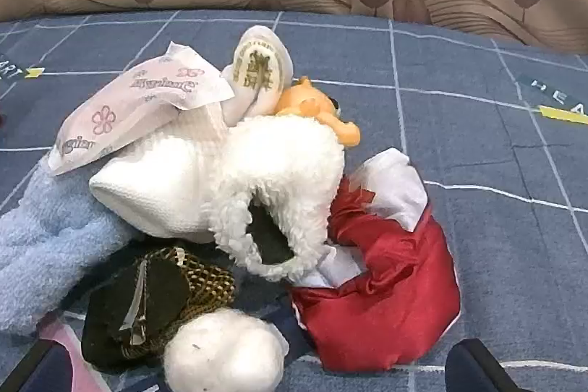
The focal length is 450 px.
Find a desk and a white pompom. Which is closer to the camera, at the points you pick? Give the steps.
Desk: pixel (586, 272), depth ≈ 20.8 cm
White pompom: pixel (224, 360), depth ≈ 15.0 cm
Compare the depths: 15.0 < 20.8
Answer: white pompom
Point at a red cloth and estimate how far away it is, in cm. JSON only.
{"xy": [381, 301], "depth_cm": 16.9}
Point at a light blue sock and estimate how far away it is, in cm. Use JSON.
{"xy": [38, 254], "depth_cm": 19.2}
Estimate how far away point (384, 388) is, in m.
0.172
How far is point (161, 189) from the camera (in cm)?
19.3
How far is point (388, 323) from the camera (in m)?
0.168
